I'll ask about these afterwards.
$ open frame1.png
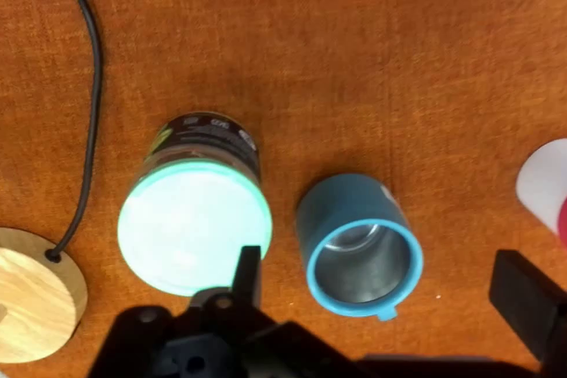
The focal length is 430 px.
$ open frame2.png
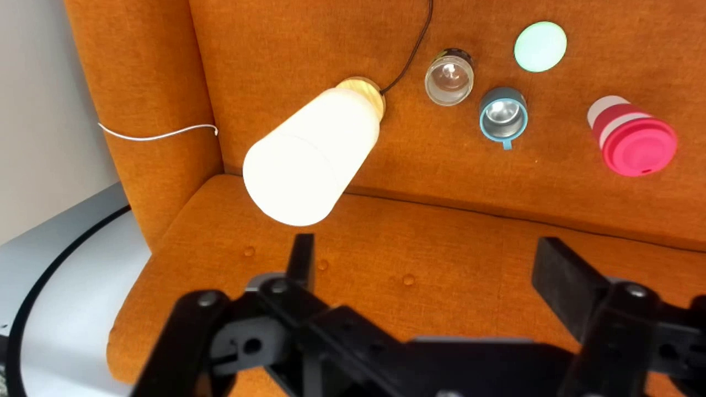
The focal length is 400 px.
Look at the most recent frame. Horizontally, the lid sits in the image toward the right.
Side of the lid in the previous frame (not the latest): left.
